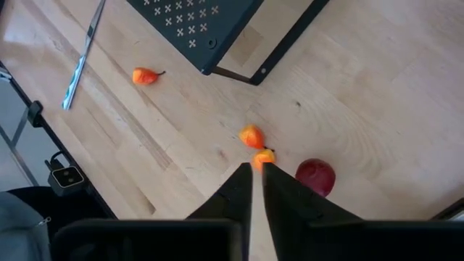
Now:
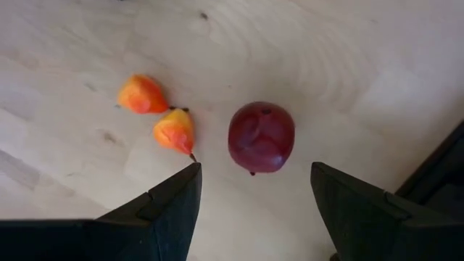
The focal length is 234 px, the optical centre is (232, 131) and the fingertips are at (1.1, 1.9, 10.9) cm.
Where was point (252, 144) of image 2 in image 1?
[310, 181]
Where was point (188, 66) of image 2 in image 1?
[281, 127]
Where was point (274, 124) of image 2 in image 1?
[324, 174]
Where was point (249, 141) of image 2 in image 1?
[308, 179]
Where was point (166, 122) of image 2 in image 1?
[262, 156]
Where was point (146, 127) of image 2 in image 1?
[245, 154]
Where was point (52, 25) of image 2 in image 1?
[213, 87]
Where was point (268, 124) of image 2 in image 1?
[321, 173]
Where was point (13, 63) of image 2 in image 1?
[184, 99]
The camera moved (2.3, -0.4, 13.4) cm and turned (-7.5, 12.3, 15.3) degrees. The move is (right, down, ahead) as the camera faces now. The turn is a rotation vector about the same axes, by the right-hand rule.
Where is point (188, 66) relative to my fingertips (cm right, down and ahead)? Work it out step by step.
Match in image 1: (281, 127)
Lens distortion: small
Corrected for the turn = (281, 127) rotated by (7.5, -12.3, -15.3) degrees = (224, 91)
Disparity in x = 224 - 188 = 36 px
Pixels from centre = 224 - 232 = -8 px
Depth = (focal length * move right - pixels from centre * move ahead) / disparity = (234 * 2.3 - (-8) * 13.4) / 36 = (538.2 - (-107.2)) / 36 = 645.4 / 36 = 17.9 cm
Right of the camera = (x - centre x) * depth / focal length = (188 - 232) * 17.9 / 234 = -3.4 cm
Down from the camera = (y - centre y) * depth / focal length = (66 - 131) * 17.9 / 234 = -5.0 cm
From the fingertips = (right, down, depth) - fingertips = (-3.4, -5.0, 17.9) - (1.1, 1.9, 10.9) = (-4.5, -6.9, 7.0) cm
Between the fingers? no
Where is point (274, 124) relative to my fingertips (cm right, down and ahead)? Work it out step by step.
Match in image 1: (324, 174)
Lens distortion: small
Corrected for the turn = (324, 174) rotated by (7.5, -12.3, -15.3) degrees = (273, 124)
Disparity in x = 273 - 274 = -1 px, too small to triangulate
Depth ≈ 14.1 cm
Right of the camera = (x - centre x) * depth / focal length = (274 - 232) * 14.1 / 234 = 2.5 cm
Down from the camera = (y - centre y) * depth / focal length = (124 - 131) * 14.1 / 234 = -0.4 cm
From the fingertips = (right, down, depth) - fingertips = (2.5, -0.4, 14.1) - (1.1, 1.9, 10.9) = (1.4, -2.3, 3.2) cm
Between the fingers? no
